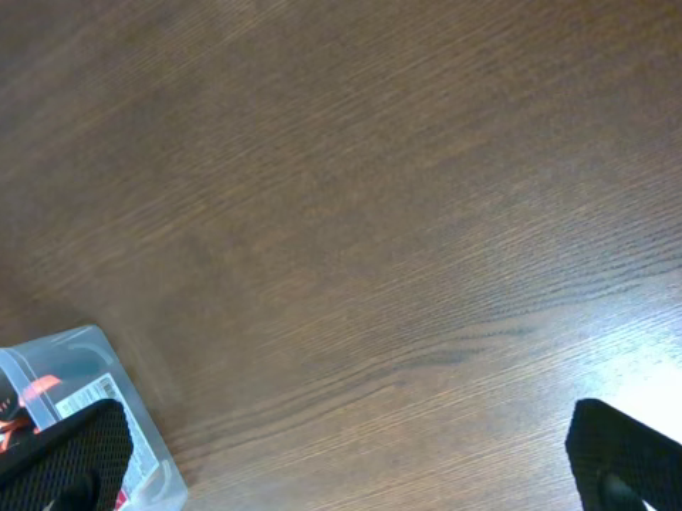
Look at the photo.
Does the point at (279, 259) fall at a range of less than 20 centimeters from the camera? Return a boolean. false
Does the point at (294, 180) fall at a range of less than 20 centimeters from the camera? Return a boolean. false
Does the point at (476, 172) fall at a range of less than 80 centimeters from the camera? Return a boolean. true
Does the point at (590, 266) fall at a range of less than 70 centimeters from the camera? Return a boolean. true
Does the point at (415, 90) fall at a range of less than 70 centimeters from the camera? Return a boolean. true
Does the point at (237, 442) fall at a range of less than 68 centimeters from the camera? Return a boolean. true
